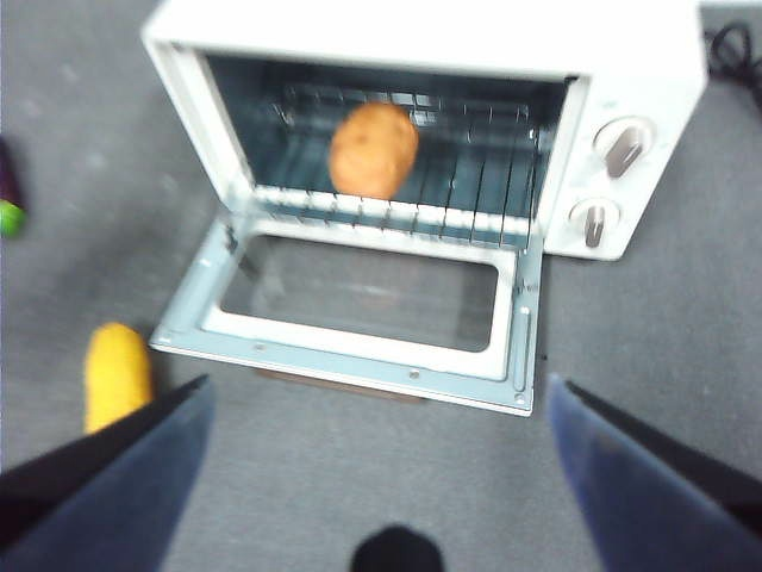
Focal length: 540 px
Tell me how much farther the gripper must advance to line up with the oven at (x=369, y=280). 0.345 metres
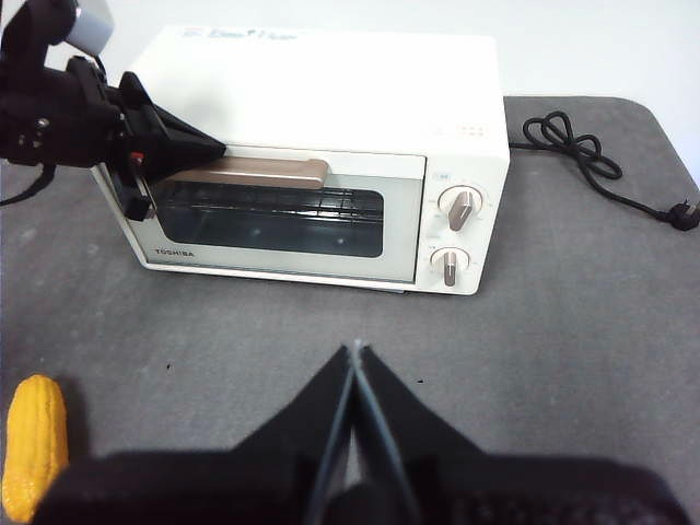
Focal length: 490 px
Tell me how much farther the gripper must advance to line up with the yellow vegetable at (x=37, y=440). 0.207 metres
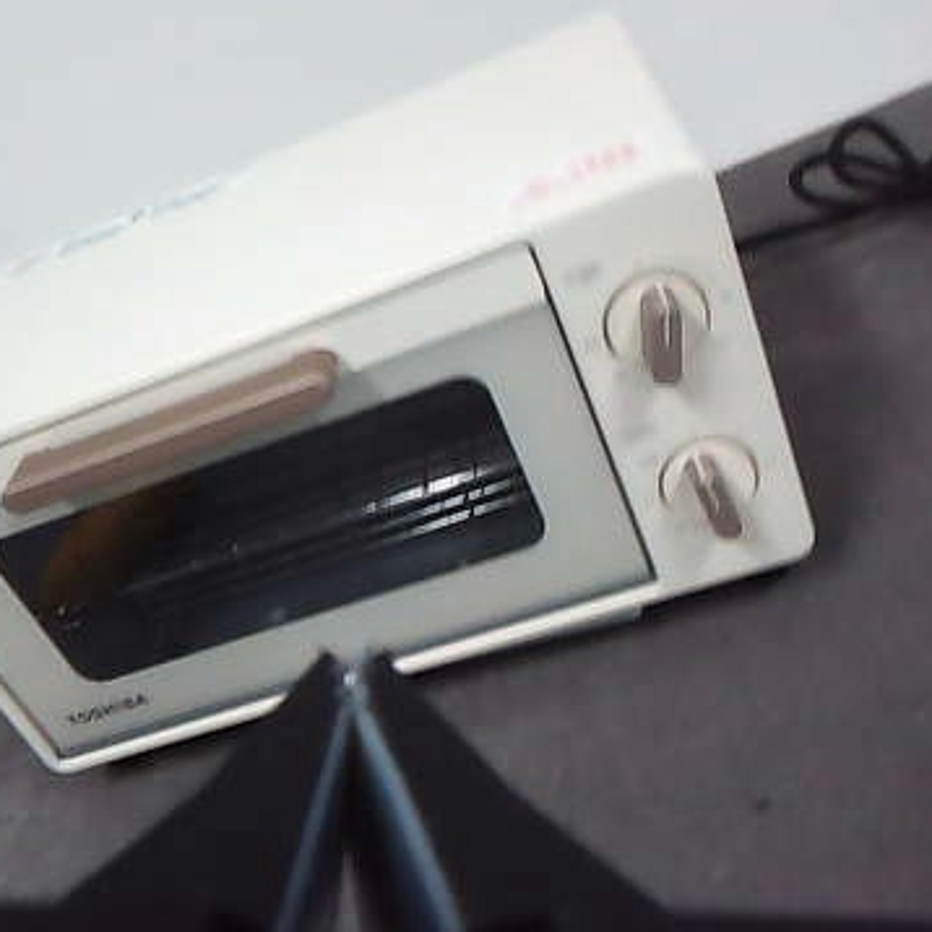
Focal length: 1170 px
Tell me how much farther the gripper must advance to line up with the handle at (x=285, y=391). 0.276 metres
